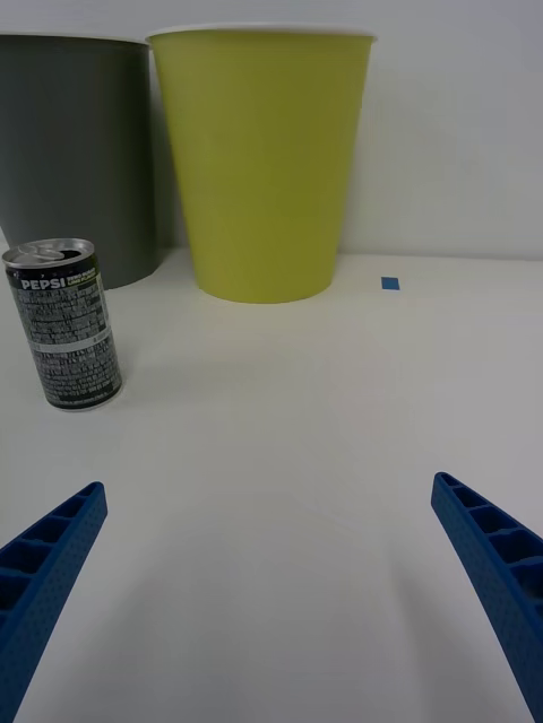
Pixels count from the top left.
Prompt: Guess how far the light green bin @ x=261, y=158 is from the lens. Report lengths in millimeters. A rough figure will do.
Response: About 371 mm

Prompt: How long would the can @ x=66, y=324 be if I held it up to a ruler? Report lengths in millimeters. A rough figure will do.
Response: About 112 mm

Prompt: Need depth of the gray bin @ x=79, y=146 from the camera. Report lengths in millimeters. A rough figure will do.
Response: About 402 mm

